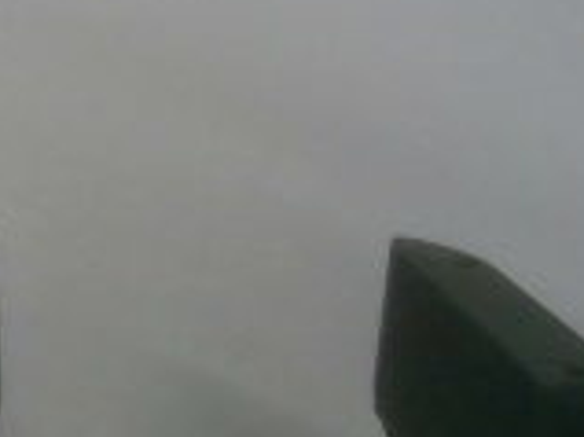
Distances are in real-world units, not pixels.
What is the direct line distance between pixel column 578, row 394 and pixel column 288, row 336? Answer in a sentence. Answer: The straight-line distance between pixel column 578, row 394 and pixel column 288, row 336 is 2.9 in.
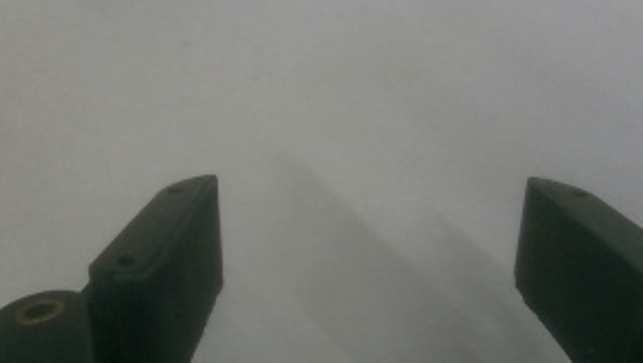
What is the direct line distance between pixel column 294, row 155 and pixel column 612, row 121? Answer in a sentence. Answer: The straight-line distance between pixel column 294, row 155 and pixel column 612, row 121 is 3.5 in.
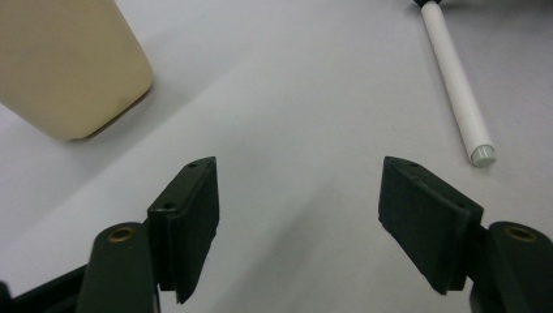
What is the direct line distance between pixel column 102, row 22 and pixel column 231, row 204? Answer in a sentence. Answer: The straight-line distance between pixel column 102, row 22 and pixel column 231, row 204 is 5.0 in.
